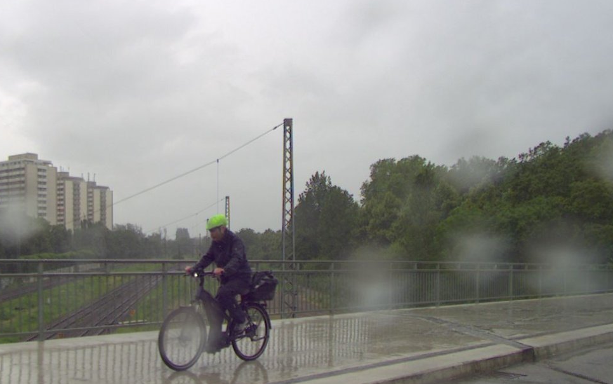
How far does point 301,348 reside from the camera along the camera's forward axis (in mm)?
8999

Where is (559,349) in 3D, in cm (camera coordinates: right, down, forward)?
(402, 251, 1113)

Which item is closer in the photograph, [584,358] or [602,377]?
[602,377]

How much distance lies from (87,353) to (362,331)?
5242 millimetres

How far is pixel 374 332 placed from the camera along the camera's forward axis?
11.2 m

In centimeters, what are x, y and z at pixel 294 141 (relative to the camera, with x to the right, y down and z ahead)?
(-66, -219, 2977)

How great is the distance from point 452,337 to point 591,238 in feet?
129

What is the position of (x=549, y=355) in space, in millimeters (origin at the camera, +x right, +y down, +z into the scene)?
(3718, 2493, 10677)

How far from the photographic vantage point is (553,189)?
187 feet

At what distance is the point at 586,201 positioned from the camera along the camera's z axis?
5265 cm

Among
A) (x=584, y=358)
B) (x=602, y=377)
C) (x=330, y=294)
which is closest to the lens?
(x=602, y=377)

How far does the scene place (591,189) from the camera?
168 feet

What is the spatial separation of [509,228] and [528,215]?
166 cm

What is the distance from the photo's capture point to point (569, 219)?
166 feet

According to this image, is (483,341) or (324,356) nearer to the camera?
(324,356)

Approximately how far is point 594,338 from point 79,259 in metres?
9.36

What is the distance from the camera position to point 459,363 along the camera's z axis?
8.57 metres

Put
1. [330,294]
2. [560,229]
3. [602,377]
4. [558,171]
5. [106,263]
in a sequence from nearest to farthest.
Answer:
[602,377] < [106,263] < [330,294] < [560,229] < [558,171]

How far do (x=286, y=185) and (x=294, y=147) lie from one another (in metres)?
1.70

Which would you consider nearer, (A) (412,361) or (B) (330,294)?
(A) (412,361)

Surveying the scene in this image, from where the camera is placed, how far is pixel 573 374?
28.9 ft

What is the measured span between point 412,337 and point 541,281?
14.3m

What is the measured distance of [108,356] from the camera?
7604mm
